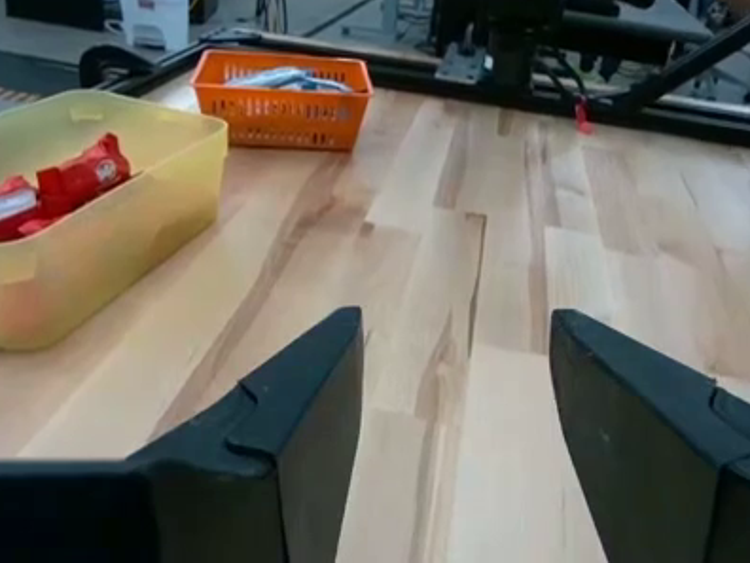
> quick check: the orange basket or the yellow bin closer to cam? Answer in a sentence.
The yellow bin is closer to the camera.
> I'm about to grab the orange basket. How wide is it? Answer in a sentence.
My estimate is 138mm.
